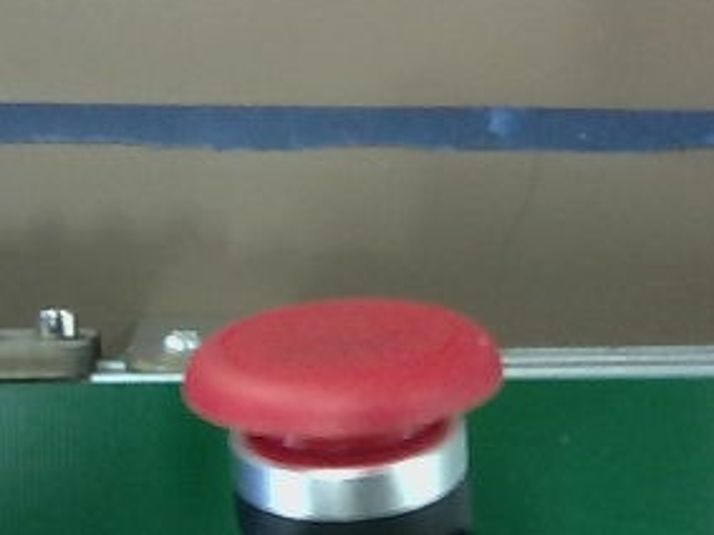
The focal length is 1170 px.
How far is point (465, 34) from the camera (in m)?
0.26
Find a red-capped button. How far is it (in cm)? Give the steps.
Location: (341, 367)
Edges: (186, 380), (501, 361)
Span in the image = sqrt((501 - 186)**2 + (380 - 361)**2) = 316 px
True span ~ 4.0 cm
Depth = focal length * true span / span in the image = 1170 * 4.0 / 316 = 14.8 cm
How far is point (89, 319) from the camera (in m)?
0.26
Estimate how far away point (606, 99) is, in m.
0.26
